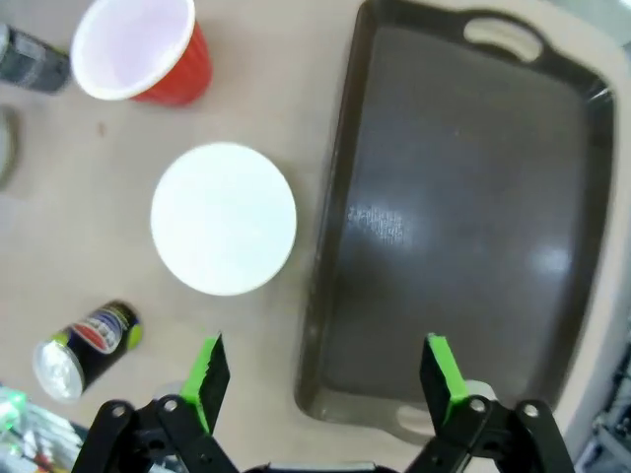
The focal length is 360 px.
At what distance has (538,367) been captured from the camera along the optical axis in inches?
12.58

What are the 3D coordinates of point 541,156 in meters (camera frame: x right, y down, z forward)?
(0.218, -0.085, 0.291)

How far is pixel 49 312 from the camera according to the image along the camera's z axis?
1.061 feet

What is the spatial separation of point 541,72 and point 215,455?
39.4cm

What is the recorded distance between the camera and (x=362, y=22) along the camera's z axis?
26.2cm

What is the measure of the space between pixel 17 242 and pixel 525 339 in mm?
573

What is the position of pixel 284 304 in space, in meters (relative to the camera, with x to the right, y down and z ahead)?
(-0.028, 0.055, 0.315)

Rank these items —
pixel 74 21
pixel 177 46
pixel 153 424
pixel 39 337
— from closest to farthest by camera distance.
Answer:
pixel 153 424
pixel 177 46
pixel 74 21
pixel 39 337

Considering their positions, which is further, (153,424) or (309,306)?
(309,306)

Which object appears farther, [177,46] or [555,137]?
[555,137]

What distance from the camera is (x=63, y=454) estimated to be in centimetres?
52.2

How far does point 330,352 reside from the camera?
0.317 m

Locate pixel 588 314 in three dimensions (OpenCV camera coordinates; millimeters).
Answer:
(278, 73, 286)

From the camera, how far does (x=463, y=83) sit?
285mm

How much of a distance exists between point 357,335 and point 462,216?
0.143 metres

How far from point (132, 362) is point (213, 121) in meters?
0.255

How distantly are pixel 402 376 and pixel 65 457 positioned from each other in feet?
2.386

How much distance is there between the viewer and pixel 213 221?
0.259 m

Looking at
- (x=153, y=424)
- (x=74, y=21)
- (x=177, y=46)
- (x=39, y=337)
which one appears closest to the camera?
(x=153, y=424)

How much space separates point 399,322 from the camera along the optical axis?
312mm

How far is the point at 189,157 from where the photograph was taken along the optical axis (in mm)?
252

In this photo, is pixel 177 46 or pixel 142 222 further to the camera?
pixel 142 222

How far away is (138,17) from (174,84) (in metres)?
0.058
